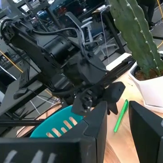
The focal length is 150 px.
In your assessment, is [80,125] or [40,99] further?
[40,99]

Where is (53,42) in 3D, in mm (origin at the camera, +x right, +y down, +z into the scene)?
(-72, -101, 400)

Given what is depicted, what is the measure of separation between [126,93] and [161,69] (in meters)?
0.23

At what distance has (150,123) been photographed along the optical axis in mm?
66

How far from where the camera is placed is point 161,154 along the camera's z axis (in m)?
0.06

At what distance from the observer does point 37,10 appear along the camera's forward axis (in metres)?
1.24

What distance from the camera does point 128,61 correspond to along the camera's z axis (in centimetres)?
73.2

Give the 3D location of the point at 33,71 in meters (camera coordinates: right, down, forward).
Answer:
(-0.347, -0.076, 1.161)

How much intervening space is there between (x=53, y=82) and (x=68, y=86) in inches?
2.50

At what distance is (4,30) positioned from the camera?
515mm

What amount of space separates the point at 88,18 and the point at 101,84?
10.043ft

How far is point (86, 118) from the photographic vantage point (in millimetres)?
76

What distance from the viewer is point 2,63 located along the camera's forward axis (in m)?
3.48

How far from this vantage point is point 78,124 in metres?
0.07

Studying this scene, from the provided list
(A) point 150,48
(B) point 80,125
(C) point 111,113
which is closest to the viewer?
(B) point 80,125

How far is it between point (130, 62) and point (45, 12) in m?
1.05

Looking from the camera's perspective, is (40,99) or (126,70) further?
(40,99)
